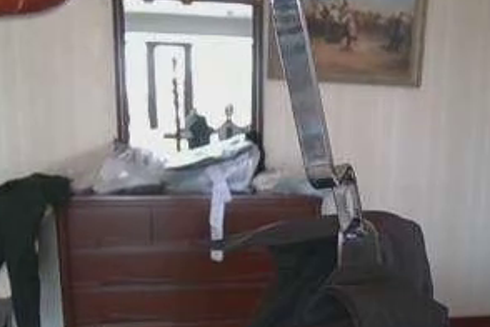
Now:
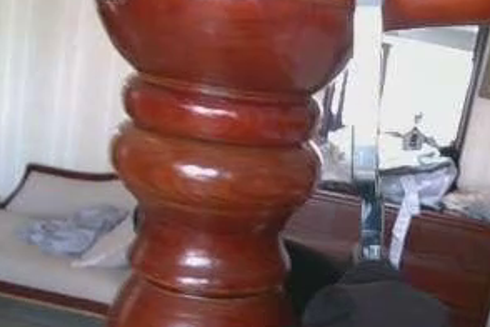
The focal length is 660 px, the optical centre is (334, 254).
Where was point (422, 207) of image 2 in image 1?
[233, 193]
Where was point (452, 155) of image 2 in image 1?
[254, 139]
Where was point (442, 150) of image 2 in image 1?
[246, 136]
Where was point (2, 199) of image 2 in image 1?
out of view
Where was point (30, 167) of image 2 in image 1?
out of view
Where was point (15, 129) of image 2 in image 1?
out of view
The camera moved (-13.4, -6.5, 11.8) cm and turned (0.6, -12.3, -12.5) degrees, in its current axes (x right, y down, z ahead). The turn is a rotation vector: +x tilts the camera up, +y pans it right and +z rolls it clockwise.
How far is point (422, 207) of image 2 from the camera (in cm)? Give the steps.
Match in image 1: (233, 193)
Lens distortion: small
Without the rotation = (233, 193) rotated by (-0.6, 12.3, 12.5) degrees = (389, 195)
Parallax in x = 389 - 422 = -33 px
Pixels from centre = 389 - 334 = 55 px
Depth = (focal length * move right - pixels from centre * move ahead) / parallax = (660 * (-13.4) - 55 * 11.8) / (-33) = (-8844 - 649) / (-33) = -9493 / (-33) = 287.7 cm
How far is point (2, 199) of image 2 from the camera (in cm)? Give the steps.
Match in image 1: out of view, so can't triangulate
Depth by eye ≈ 345.7 cm
